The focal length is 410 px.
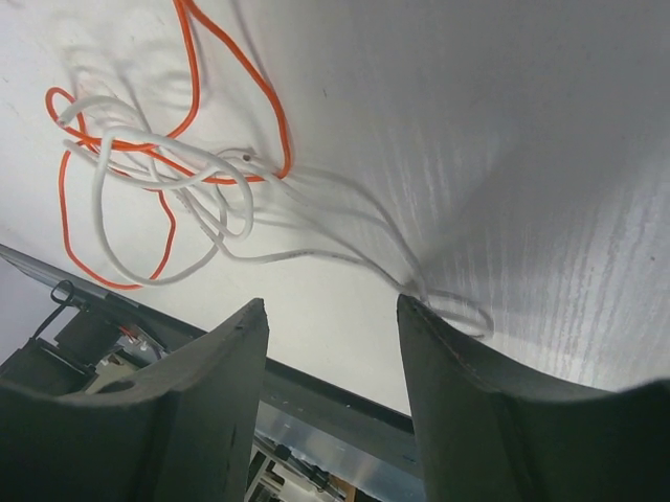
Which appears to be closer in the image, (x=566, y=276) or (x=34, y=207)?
(x=566, y=276)

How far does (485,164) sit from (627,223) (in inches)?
1.27

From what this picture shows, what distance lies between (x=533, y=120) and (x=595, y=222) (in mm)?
29

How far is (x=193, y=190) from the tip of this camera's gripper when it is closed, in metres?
0.076

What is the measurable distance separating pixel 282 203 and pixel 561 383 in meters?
0.104

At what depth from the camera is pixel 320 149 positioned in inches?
4.52

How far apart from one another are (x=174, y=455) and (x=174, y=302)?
1.004 feet

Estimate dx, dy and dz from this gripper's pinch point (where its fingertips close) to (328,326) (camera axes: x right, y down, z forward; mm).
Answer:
(-3, 19, 66)

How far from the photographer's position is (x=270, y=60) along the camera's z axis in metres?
0.099

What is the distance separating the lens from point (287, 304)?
0.220 meters

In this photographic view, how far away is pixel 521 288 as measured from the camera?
119mm

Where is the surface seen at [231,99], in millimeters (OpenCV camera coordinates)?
(-30, -45, 117)

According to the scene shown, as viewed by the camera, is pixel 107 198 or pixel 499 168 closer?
pixel 499 168

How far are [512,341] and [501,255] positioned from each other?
0.147 ft

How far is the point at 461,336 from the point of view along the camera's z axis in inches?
4.05

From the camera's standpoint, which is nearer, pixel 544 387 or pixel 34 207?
pixel 544 387

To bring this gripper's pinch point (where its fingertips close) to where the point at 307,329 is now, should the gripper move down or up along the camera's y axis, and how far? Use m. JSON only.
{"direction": "down", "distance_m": 0.025}

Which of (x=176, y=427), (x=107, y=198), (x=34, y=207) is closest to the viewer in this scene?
(x=176, y=427)

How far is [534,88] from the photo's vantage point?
2.94 inches

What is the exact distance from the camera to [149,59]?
120 millimetres

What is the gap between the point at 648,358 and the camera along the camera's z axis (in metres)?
0.115

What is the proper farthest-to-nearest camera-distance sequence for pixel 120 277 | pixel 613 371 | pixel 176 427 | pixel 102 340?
pixel 102 340 > pixel 120 277 > pixel 613 371 > pixel 176 427

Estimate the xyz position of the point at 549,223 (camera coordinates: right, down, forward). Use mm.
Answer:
(50, -8, 96)

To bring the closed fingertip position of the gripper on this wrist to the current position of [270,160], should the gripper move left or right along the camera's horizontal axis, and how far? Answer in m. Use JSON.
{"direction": "left", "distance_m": 0.020}

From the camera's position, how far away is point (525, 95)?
0.077 metres

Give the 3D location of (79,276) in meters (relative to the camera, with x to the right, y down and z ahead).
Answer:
(-0.309, 0.024, 0.487)

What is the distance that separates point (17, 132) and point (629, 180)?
273 mm
